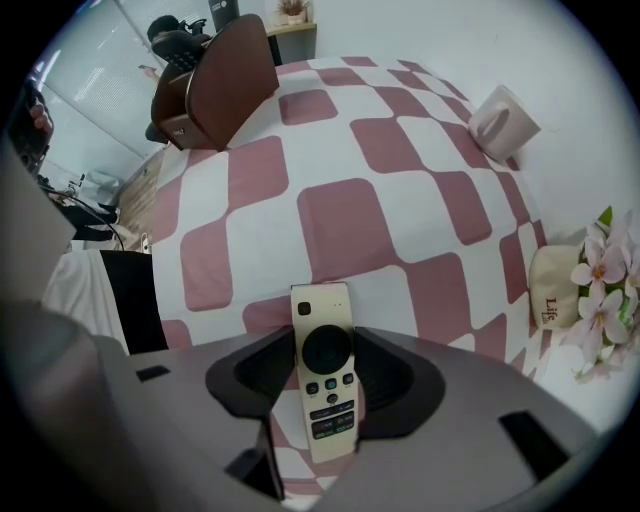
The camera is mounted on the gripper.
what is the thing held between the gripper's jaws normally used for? controlling a tv or similar device
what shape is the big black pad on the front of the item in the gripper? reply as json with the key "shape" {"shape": "circle"}
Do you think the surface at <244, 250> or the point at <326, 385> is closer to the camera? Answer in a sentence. Weighing the surface at <244, 250> against the point at <326, 385> for camera distance, the nearer is the point at <326, 385>.
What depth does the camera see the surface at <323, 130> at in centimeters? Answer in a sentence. The surface at <323, 130> is at a depth of 14.4 cm.
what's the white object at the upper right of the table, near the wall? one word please mug
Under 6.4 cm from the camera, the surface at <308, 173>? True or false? False
